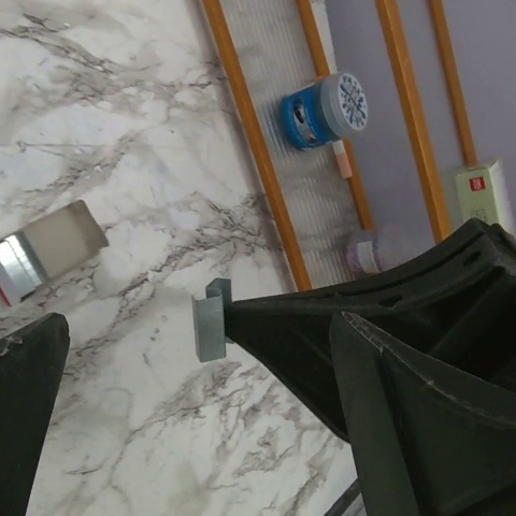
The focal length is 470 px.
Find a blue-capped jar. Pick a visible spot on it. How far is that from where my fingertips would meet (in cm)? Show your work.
Where the fingertips would meet: at (200, 322), depth ≈ 14.9 cm
Blue-capped jar: at (325, 112), depth ≈ 45.8 cm
Forward = object depth − fingertip depth = 45.8 − 14.9 = 30.9 cm
Right of the fingertips ≈ 10.7 cm
Down from the fingertips ≈ -16.8 cm
Distance = √(forward² + right² + down²) = √(30.9² + 10.7² + (-16.8)²) = 36.8 cm
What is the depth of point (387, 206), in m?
0.617
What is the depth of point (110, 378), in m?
0.339
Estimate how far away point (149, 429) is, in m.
0.361
